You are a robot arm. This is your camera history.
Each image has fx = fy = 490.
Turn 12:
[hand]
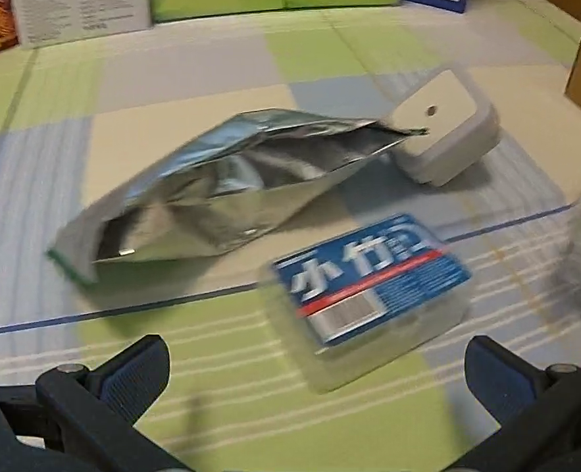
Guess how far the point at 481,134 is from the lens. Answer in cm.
About 25.0 cm.

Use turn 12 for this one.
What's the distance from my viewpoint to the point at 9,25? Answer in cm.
About 38.4 cm.

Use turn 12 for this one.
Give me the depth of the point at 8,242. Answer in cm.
About 24.3 cm.

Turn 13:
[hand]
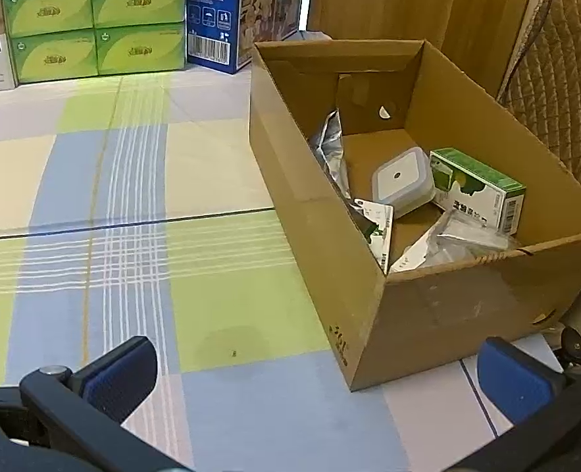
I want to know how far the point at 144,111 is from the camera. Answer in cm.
About 61.6 cm.

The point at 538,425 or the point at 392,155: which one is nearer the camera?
The point at 538,425.

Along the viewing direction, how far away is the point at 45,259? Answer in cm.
About 42.8 cm.

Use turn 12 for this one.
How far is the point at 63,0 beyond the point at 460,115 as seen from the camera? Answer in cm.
About 12.6 cm.

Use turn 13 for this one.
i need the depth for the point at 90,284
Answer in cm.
About 41.5 cm.

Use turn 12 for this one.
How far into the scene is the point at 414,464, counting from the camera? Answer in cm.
About 17.3 cm.

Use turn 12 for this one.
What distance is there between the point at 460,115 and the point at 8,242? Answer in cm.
About 26.1 cm.

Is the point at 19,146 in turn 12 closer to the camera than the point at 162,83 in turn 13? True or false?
True.

